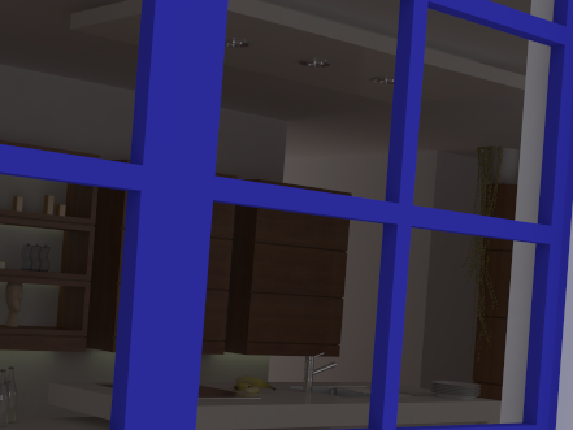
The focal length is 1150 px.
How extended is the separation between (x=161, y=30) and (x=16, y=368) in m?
5.90

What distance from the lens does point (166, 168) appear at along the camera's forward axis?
143cm

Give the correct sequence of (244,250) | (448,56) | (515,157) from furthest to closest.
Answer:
(244,250), (515,157), (448,56)

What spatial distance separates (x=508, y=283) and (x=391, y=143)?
17.6 ft

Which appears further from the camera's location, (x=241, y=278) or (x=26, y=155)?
(x=241, y=278)

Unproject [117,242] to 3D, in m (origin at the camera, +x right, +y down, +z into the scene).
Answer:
(-1.05, 0.17, 7.12)

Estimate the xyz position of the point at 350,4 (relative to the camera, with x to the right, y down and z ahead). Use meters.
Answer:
(0.26, -0.88, 4.92)

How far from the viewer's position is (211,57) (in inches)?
58.0

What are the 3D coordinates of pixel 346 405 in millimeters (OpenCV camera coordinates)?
(263, 843, 5076)

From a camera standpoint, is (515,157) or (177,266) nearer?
(177,266)

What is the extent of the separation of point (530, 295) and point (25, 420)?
3.22 m

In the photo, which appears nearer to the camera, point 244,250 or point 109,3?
point 109,3

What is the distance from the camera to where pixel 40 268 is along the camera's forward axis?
6.84 metres

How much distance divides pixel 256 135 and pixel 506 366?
20.8 ft

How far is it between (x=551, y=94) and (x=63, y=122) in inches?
219

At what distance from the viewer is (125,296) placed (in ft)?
4.60

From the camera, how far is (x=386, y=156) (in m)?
10.1

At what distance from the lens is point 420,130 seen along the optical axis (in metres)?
8.57

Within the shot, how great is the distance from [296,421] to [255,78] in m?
2.60

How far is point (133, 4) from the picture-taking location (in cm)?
476

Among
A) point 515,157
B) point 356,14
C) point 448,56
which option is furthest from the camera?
point 515,157

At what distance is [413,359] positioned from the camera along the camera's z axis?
9649 mm

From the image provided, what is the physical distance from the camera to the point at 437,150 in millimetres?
9656
